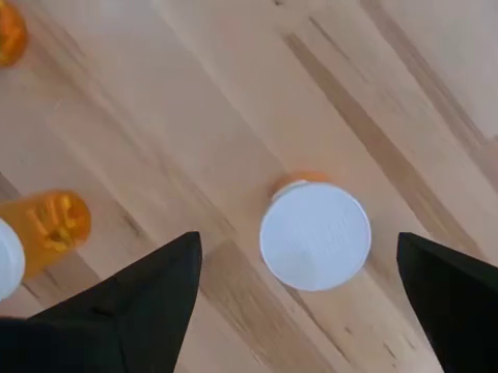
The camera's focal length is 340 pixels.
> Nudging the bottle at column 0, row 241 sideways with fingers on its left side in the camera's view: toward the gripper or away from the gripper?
toward the gripper
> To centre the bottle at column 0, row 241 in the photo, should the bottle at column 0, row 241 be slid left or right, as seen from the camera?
right
